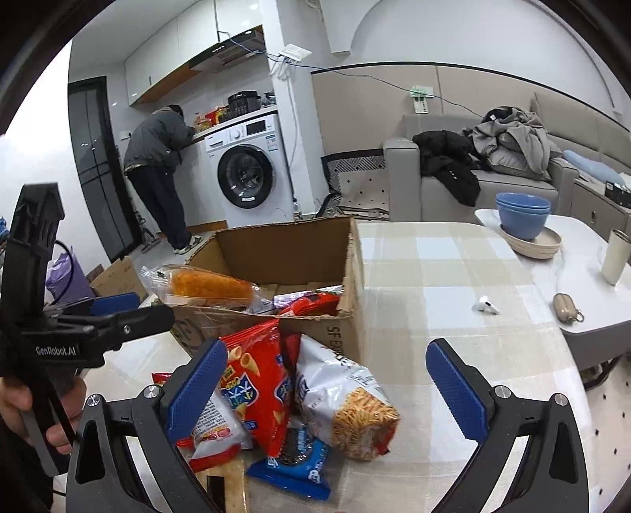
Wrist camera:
Along the viewing direction, how far away is the blue cookie packet?
about 14.4 centimeters

